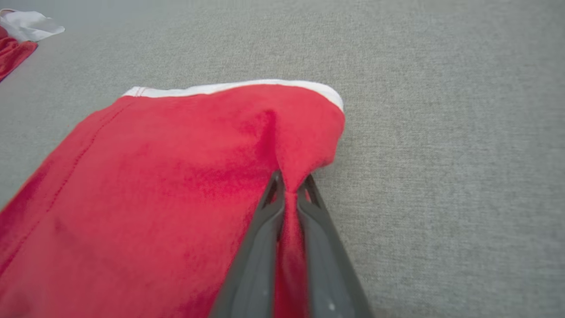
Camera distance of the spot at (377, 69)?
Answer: Approx. 15.9 cm
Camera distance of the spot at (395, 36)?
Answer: Approx. 17.1 cm
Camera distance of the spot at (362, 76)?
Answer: Approx. 15.9 cm
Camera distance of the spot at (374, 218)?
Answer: Approx. 11.9 cm
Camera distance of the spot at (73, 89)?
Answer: Approx. 23.6 cm
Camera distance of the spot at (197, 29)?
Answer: Approx. 23.7 cm
